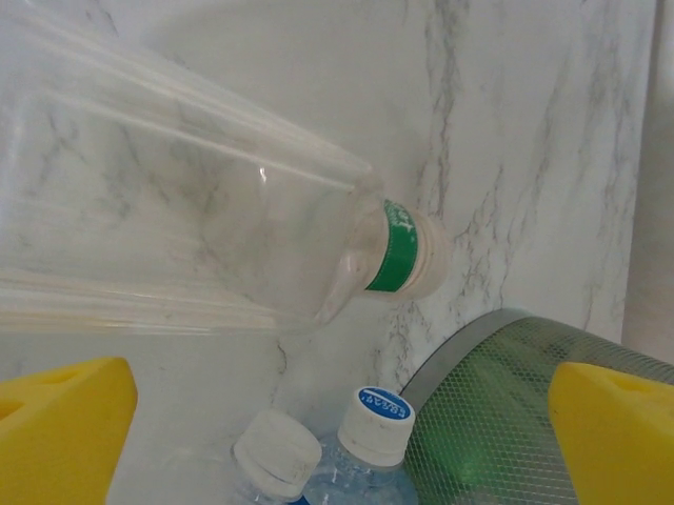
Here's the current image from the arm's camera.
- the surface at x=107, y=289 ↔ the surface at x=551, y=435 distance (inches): 7.9
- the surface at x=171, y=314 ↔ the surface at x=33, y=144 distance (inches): 2.6
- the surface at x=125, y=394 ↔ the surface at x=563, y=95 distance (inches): 11.0
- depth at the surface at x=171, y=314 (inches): 5.8
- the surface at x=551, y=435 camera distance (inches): 7.6
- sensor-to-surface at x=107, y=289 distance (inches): 5.2
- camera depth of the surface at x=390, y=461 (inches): 6.9
